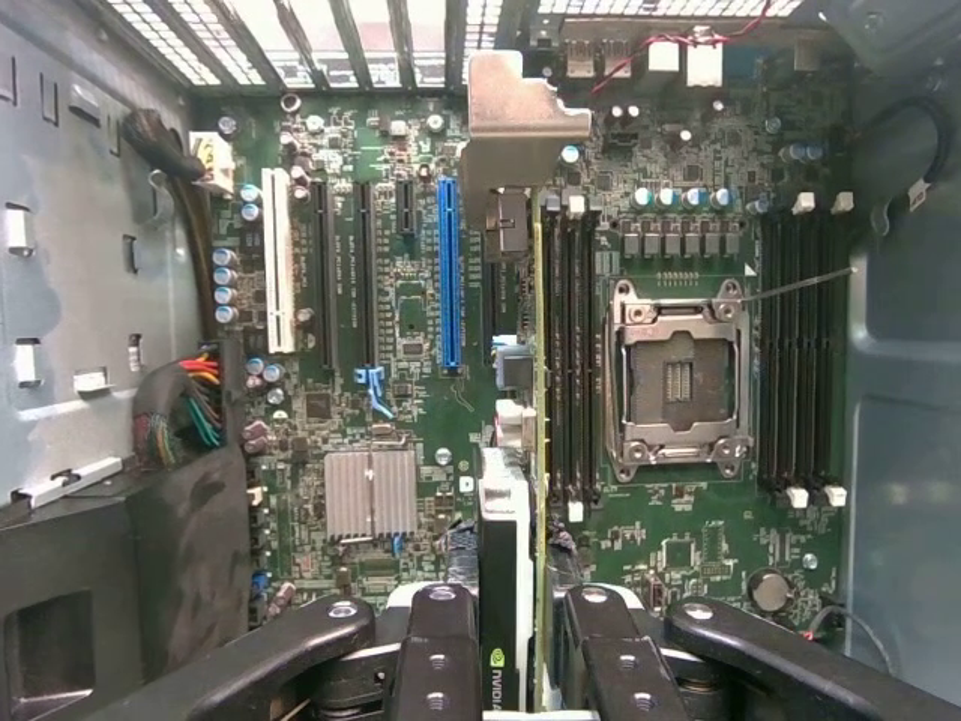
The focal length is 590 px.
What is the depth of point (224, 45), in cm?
23.4
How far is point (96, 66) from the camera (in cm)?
20.8
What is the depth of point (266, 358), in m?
0.288
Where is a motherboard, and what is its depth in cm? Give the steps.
Pixel: (379, 323)
Endpoints: (249, 373), (842, 347)
Apparent size = sqrt((842 - 249)**2 + (373 - 347)**2) = 594 px
True size ~ 30.1 cm
Depth = focal length * true size / apparent size = 590 * 30.1 / 594 = 29.9 cm
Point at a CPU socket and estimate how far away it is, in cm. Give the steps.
Pixel: (676, 359)
Endpoints: (677, 300), (679, 464)
Apparent size = sqrt((679 - 677)**2 + (464 - 300)**2) = 164 px
True size ~ 8.4 cm
Depth = focal length * true size / apparent size = 590 * 8.4 / 164 = 30.2 cm
